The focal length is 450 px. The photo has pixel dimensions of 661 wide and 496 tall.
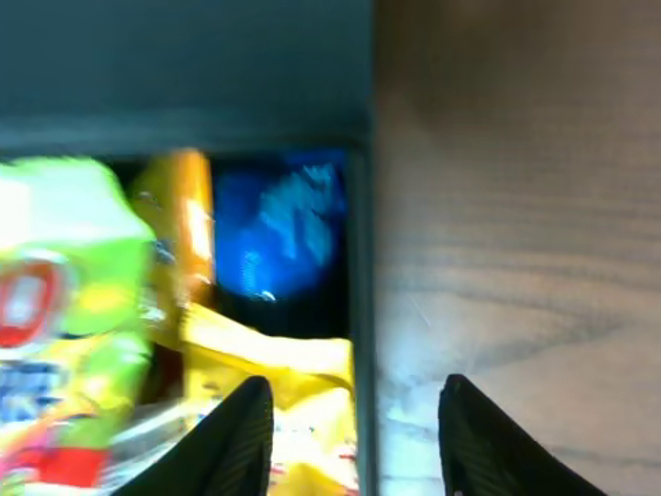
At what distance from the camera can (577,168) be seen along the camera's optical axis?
0.161 meters

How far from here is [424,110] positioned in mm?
161

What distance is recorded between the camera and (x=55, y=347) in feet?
0.396

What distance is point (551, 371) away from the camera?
18.0 cm

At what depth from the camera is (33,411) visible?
0.394 ft

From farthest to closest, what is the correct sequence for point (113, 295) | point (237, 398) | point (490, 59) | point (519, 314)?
point (519, 314)
point (490, 59)
point (113, 295)
point (237, 398)

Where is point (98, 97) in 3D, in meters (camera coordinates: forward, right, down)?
(0.169, -0.086, -0.056)

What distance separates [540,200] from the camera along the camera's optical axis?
0.165m

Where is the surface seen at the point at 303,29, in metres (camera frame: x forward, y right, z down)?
(0.158, -0.009, -0.077)

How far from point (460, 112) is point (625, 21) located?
0.207 ft

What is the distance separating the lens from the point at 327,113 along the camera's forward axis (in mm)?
164

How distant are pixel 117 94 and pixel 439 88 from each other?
0.118 m

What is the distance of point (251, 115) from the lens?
0.166 m

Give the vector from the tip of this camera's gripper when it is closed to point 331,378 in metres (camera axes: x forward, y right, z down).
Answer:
(0.039, -0.004, 0.004)

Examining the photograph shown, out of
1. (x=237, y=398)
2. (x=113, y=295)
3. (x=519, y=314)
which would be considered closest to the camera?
(x=237, y=398)

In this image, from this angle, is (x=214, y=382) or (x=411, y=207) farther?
(x=411, y=207)

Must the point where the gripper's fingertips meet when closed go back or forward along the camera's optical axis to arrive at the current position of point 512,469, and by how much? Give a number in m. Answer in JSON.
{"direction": "back", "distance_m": 0.035}

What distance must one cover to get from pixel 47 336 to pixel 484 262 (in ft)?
0.476

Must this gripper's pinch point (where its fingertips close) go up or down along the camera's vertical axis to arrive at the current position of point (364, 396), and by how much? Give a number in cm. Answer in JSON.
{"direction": "down", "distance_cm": 2.7}

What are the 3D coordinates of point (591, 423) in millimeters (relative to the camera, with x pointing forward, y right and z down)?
(184, 111, 75)

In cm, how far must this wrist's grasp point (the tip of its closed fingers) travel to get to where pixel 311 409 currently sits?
4.3

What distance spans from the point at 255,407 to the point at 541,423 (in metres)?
0.153

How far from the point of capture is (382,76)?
15.9cm

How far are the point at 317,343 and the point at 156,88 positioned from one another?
0.362ft

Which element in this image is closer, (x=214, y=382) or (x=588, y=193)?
(x=214, y=382)

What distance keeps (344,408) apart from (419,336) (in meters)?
0.058

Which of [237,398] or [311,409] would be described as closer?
[237,398]
